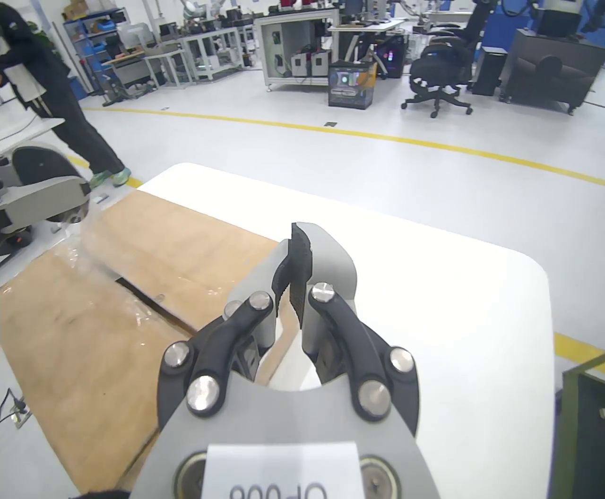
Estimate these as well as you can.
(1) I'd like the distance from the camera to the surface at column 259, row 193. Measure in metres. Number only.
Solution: 0.596
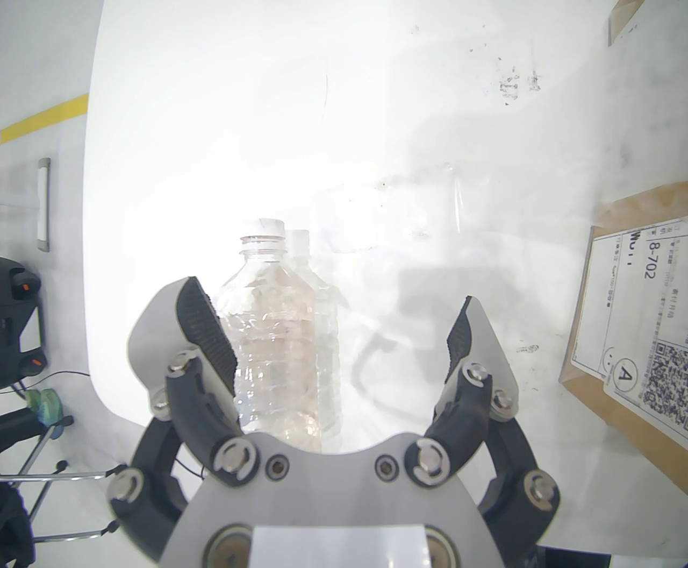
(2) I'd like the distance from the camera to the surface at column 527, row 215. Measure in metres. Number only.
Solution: 0.156
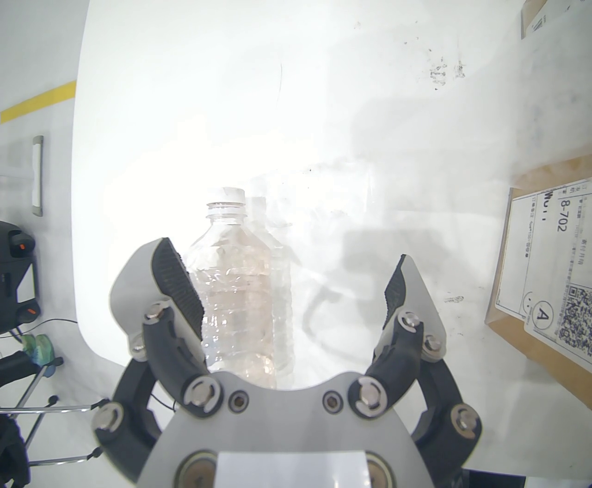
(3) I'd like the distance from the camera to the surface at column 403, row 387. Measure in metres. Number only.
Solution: 0.065
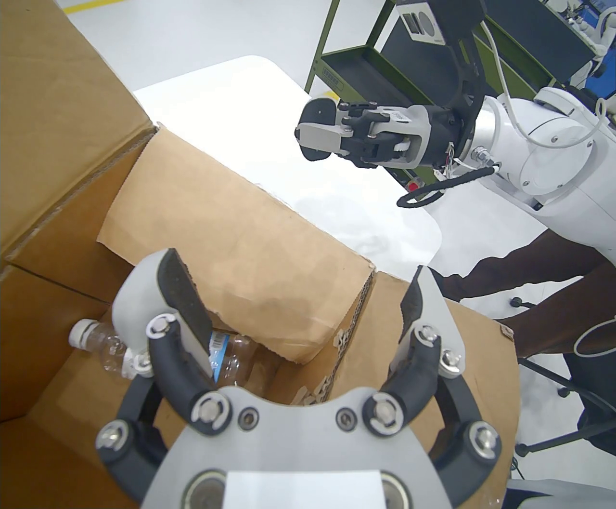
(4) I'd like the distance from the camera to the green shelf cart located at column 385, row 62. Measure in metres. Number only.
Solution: 0.981
